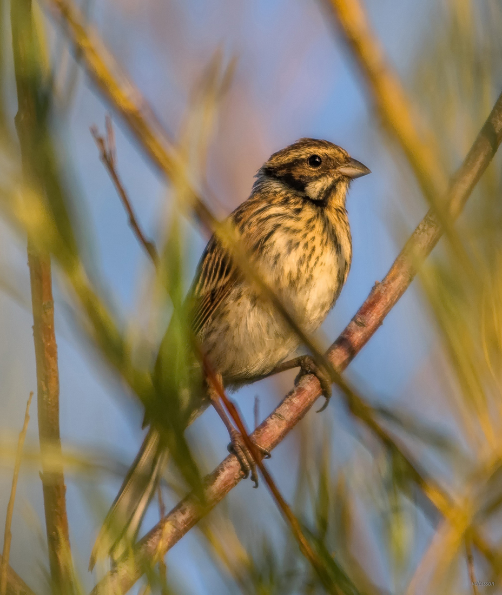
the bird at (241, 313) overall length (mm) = 138
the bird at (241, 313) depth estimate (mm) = 299
